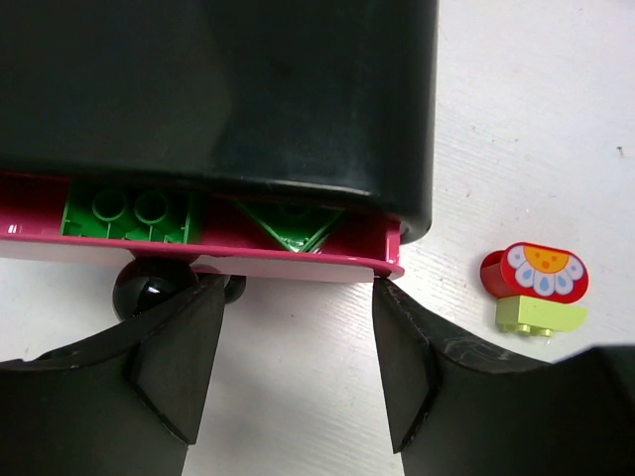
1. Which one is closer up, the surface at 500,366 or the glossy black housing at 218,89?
The surface at 500,366
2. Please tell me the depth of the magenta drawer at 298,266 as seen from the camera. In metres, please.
0.136 m
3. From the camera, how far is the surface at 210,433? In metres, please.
0.272 m
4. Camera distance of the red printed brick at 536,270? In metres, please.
0.271 m
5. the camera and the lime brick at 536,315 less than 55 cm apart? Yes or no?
Yes
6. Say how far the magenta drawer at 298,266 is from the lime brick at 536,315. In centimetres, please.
20.8 cm
